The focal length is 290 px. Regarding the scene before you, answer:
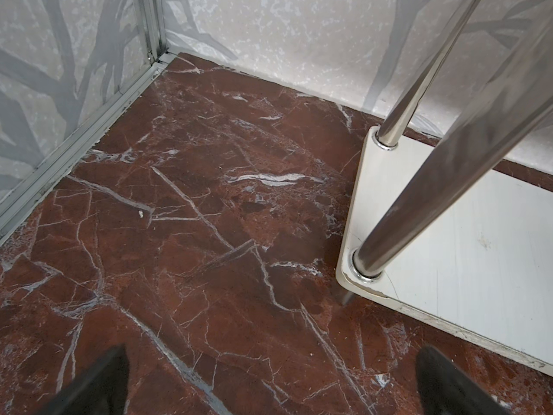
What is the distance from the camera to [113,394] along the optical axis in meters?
0.088

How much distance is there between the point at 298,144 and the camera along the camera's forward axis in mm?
412

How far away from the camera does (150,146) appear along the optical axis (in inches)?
14.43

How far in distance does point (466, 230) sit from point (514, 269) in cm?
4.9

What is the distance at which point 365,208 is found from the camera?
0.930ft

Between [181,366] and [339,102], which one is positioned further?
[339,102]

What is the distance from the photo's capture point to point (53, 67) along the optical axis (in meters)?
0.359

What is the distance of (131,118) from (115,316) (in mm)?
244

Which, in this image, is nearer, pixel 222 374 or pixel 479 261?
pixel 222 374

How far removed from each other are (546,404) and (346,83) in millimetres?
445

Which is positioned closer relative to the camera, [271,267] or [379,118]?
[271,267]

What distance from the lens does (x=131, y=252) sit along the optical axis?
0.953 feet

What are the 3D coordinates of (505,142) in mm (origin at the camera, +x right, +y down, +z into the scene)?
(96, -26, 123)

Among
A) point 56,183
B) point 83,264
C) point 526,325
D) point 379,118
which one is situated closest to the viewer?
point 526,325

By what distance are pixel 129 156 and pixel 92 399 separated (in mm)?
321

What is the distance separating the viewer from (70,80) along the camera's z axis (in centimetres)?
38.9

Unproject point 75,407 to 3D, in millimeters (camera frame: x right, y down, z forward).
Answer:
(-49, 45, 72)

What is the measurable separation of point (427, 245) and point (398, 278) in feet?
0.163

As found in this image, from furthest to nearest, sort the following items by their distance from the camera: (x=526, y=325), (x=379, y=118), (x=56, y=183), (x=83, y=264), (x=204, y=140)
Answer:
(x=379, y=118) > (x=204, y=140) > (x=56, y=183) > (x=83, y=264) > (x=526, y=325)

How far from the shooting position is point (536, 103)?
109mm

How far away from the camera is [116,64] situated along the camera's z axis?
463 mm

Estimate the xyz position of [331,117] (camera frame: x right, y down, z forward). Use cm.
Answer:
(8.6, -13.3, 45.7)

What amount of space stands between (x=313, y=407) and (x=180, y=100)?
1.271 ft
